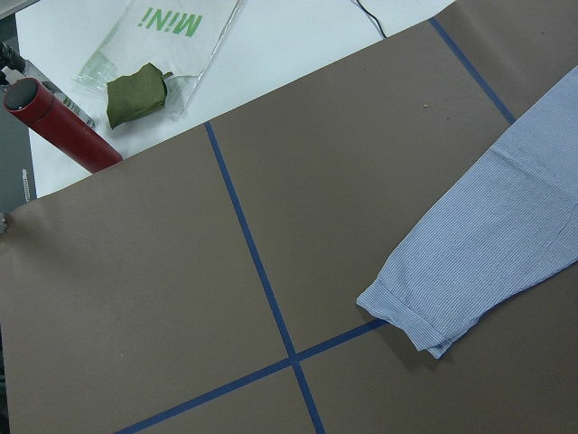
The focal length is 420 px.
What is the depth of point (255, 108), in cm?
67.9
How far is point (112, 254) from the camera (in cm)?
63.3
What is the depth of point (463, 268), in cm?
51.9
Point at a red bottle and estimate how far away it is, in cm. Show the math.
Pixel: (29, 99)
Endpoints: (49, 141), (73, 114)
Span in pixels = √((73 − 49)² + (141 − 114)²) = 36 px
True span ≈ 5.8 cm
Distance = focal length × true span ÷ span in pixels = 420 × 5.8 ÷ 36 = 67.7 cm
